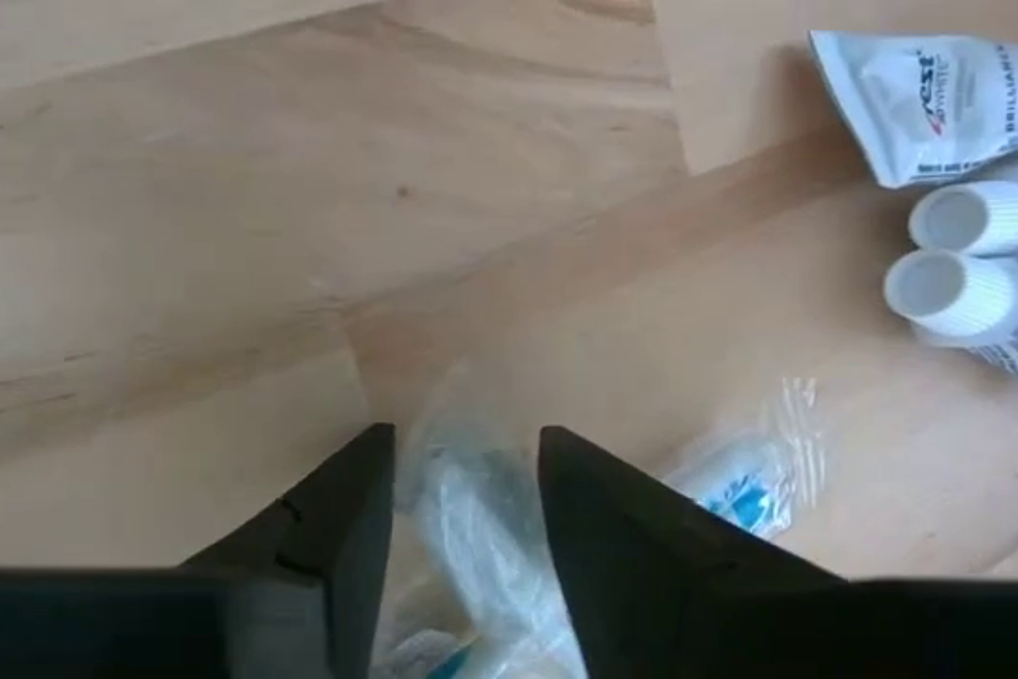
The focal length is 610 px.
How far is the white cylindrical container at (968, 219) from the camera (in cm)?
13.1
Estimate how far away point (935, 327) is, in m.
0.127
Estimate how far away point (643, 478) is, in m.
0.083
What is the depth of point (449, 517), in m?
0.115
